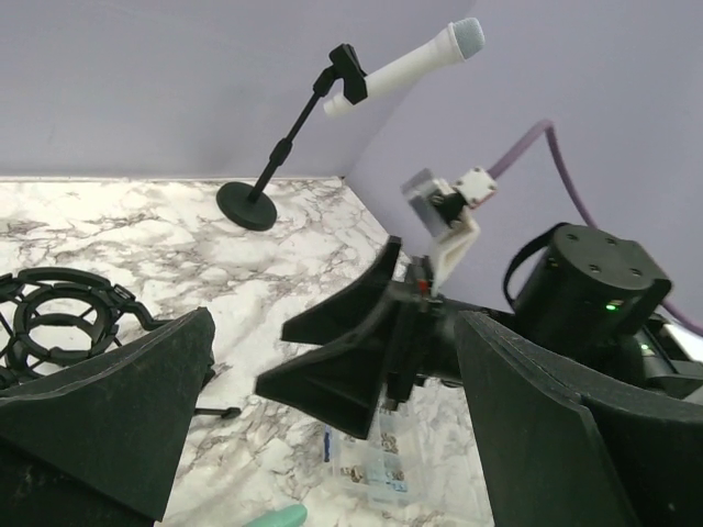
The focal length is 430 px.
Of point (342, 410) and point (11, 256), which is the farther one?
point (11, 256)

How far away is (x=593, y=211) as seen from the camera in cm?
79.5

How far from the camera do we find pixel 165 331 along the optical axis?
121 mm

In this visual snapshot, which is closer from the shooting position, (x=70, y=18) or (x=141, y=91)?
(x=70, y=18)

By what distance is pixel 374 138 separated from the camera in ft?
3.398

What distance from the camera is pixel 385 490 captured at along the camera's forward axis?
0.537 m

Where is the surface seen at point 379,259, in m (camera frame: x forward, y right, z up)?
(0.335, 0.019, 0.007)

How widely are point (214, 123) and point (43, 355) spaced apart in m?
0.419

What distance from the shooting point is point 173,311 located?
53.5cm

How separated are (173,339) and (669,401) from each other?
112 mm

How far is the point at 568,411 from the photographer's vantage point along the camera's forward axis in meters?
0.073

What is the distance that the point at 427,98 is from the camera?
94.5 centimetres

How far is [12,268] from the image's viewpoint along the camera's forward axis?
1.488ft

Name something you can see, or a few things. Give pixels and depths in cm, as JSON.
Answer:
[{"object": "small green light", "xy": [610, 307], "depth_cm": 23.3}, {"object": "white bracket", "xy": [453, 236], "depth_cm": 26.7}]

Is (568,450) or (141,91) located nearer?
(568,450)

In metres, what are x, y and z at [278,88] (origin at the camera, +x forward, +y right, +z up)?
(0.705, -0.125, 0.297)

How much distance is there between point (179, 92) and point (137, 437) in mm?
601

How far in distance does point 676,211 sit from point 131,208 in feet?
2.839
